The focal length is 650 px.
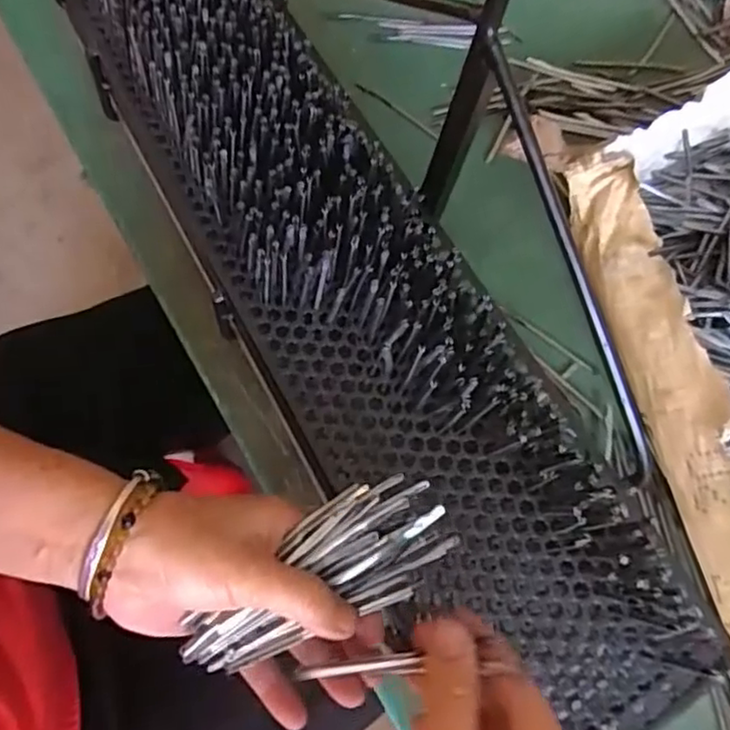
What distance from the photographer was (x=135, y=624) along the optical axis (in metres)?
0.315

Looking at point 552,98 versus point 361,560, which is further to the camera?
point 552,98

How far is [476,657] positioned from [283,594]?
0.086 meters

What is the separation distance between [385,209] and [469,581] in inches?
8.06

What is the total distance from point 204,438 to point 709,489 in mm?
355

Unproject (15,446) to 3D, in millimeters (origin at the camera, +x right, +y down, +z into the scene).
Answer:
(-166, 36, 314)

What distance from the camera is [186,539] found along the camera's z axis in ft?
0.988

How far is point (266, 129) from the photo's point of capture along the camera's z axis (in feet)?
1.236

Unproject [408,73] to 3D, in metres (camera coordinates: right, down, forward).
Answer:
(0.040, -0.274, 0.572)

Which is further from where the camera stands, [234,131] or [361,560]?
[234,131]

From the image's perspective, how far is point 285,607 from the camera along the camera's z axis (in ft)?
1.013

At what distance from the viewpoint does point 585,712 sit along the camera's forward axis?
0.346 m

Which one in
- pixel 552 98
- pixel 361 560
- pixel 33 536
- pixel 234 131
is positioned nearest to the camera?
pixel 33 536

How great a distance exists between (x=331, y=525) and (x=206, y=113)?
9.83 inches

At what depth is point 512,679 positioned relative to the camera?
0.936 feet

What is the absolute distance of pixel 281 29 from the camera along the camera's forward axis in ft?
1.335

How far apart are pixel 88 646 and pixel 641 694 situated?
307mm

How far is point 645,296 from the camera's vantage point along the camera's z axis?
0.471 meters

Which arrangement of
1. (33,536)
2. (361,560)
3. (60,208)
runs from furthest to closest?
(60,208) → (361,560) → (33,536)

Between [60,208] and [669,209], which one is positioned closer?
[669,209]

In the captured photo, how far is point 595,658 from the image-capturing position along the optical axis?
355 millimetres

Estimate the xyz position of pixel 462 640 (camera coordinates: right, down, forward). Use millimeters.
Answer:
(40, 110, 290)

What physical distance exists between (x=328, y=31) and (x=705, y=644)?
0.552 metres
